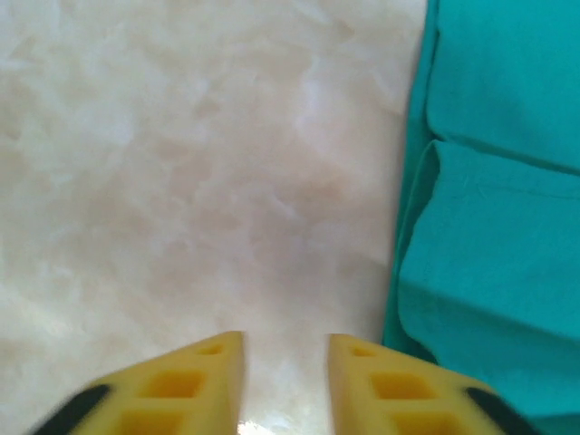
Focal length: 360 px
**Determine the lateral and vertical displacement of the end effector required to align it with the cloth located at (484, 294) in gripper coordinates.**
You'd move 3.4 inches to the right and 0.9 inches down.

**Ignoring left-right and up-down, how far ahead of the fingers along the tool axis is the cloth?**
Close to 2.1 inches.

